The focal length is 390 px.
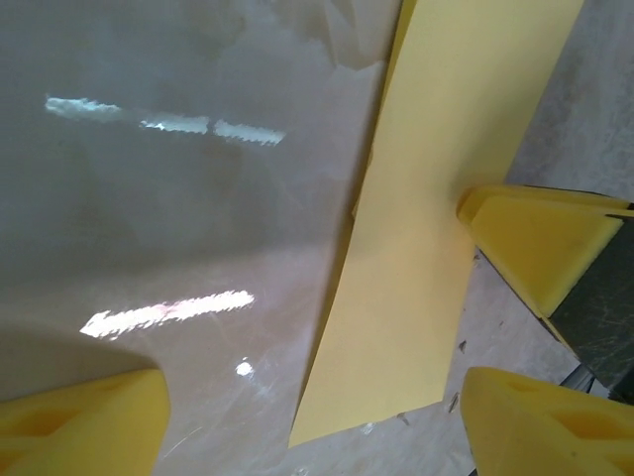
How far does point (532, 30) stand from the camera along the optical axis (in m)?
0.152

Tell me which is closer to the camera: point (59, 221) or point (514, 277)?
point (59, 221)

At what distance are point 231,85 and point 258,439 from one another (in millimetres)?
104

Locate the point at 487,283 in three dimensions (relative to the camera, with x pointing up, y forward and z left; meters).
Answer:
(-0.022, 0.209, -0.095)

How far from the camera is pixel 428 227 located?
147 mm

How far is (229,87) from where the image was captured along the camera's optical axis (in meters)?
0.080

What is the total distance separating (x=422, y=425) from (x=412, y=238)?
0.127 metres

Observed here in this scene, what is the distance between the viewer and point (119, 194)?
0.072 meters

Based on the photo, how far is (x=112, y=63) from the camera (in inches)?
2.55

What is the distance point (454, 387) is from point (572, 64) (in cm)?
18.2

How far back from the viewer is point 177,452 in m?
0.102

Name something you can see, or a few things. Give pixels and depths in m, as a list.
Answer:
- paper [427, 198]: 0.140 m
- glossy pale counter [177, 248]: 0.084 m

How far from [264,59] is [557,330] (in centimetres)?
11.7

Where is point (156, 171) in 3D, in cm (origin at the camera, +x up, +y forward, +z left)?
(1.4, 7.5, 3.0)

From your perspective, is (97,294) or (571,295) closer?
(97,294)

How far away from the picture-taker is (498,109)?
154 mm

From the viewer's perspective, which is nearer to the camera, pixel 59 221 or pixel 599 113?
pixel 59 221

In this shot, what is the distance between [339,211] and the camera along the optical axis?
0.113m
